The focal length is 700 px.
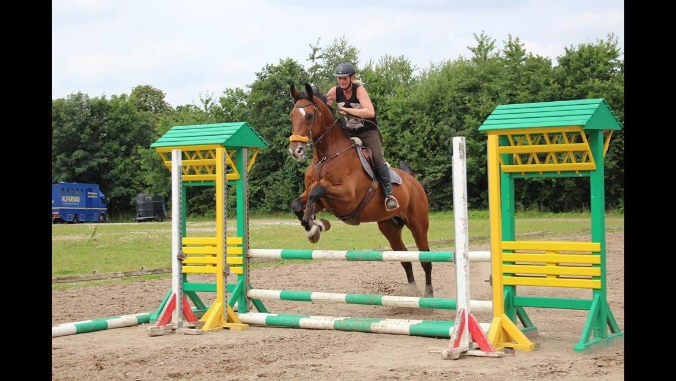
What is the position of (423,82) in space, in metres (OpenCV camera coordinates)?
(4.22, -5.30, 34.09)

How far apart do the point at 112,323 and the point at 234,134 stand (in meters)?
2.19

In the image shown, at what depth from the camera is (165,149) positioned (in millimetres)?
7203

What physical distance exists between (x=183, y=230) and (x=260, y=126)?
27.7 m

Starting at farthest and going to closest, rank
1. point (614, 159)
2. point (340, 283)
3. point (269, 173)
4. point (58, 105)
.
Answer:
point (58, 105)
point (269, 173)
point (614, 159)
point (340, 283)

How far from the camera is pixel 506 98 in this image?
29.7 meters

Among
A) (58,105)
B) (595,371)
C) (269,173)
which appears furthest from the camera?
(58,105)

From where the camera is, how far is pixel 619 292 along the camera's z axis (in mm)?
8336

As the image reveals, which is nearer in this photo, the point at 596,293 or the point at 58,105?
the point at 596,293

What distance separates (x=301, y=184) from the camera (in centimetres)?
3111

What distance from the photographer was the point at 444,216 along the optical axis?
26750 millimetres

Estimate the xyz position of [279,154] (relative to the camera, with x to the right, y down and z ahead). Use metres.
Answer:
(-2.72, -1.67, 32.28)

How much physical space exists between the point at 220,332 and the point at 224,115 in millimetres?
32383

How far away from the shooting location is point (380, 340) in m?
6.04

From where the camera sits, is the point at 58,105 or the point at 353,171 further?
the point at 58,105

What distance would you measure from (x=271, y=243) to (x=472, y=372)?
36.8 feet

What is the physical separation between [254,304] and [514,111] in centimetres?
332

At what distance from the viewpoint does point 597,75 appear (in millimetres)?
28016

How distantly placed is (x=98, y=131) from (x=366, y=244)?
105 feet

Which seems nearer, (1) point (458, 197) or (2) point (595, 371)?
(2) point (595, 371)

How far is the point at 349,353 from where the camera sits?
544 centimetres

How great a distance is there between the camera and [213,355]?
17.8ft

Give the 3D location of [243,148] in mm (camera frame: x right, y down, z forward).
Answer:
(-970, -429, 7105)
